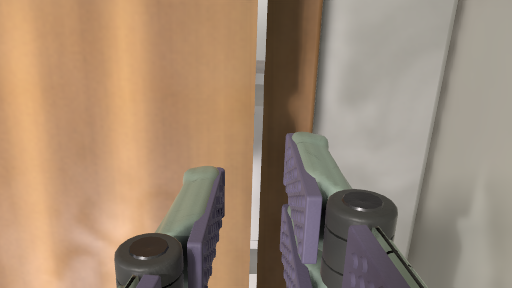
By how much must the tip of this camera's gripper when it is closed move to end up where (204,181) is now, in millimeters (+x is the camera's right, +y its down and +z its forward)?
(-15, -11, 0)

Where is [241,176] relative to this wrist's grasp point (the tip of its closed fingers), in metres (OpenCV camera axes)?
(-0.006, -0.007, 0.065)

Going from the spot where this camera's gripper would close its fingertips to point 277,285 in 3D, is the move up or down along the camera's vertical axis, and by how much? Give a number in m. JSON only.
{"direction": "down", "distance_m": 0.050}

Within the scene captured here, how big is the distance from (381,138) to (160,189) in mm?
107

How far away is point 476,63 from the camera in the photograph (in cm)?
20.0

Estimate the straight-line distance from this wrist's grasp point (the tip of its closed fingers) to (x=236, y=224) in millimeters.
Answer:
76

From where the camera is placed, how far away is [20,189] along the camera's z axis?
0.196m

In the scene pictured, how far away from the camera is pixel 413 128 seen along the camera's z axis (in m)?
0.196

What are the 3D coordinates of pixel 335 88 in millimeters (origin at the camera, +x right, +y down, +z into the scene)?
(36, -25, 190)

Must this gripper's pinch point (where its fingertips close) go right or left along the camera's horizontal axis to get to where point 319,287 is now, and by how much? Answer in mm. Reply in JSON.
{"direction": "right", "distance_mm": 17}

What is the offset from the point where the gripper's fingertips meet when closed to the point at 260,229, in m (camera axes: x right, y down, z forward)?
(0.003, 0.019, 0.074)

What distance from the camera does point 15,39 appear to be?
0.173 meters

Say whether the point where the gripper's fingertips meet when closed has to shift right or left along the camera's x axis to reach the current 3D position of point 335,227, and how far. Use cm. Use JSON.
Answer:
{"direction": "right", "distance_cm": 1.7}

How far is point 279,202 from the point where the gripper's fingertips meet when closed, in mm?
71

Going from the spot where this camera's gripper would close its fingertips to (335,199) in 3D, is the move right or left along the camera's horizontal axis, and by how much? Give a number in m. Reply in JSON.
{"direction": "right", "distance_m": 0.018}

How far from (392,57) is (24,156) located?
0.172 meters

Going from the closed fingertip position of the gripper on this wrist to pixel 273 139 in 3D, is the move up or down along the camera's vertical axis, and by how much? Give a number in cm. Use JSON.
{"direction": "up", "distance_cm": 2.4}

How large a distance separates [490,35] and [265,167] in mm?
118

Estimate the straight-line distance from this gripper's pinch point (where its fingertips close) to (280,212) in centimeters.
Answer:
7.3

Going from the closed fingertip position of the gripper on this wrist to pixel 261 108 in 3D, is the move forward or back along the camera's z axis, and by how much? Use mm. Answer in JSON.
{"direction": "forward", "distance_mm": 18}
